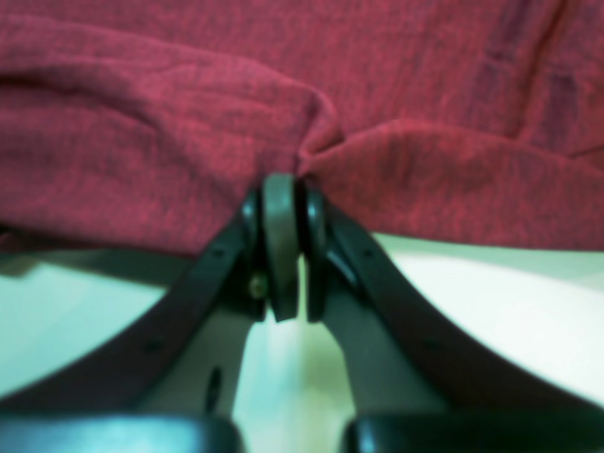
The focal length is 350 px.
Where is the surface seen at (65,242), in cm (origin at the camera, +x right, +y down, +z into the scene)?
(-9.5, 0.6, 13.6)

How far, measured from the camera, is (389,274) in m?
0.076

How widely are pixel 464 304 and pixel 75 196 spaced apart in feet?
0.516

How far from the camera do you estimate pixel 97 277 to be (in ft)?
0.469

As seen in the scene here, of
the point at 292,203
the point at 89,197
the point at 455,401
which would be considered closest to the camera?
the point at 455,401

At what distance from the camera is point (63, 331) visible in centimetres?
14.0

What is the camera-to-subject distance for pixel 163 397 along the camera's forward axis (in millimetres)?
51

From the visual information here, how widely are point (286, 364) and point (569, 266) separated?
0.113 meters

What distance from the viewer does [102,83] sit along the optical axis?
0.450 ft

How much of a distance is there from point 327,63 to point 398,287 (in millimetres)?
119

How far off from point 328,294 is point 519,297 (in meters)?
0.084

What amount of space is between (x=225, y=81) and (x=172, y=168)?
0.041 meters

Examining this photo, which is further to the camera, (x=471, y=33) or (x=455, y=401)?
(x=471, y=33)

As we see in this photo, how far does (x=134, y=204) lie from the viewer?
0.438 feet

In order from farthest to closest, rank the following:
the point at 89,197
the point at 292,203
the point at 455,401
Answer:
the point at 89,197
the point at 292,203
the point at 455,401

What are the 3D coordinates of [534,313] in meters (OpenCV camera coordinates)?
(0.087, 0.033, 0.130)

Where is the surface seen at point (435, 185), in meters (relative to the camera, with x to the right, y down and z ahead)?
(0.049, -0.015, 0.128)

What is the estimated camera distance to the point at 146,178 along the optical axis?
0.135m

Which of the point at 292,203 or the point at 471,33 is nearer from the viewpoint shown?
the point at 292,203

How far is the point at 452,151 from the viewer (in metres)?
0.126

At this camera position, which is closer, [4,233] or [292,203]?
[292,203]

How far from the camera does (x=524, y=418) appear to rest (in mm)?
38

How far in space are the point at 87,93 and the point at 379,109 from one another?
121 millimetres
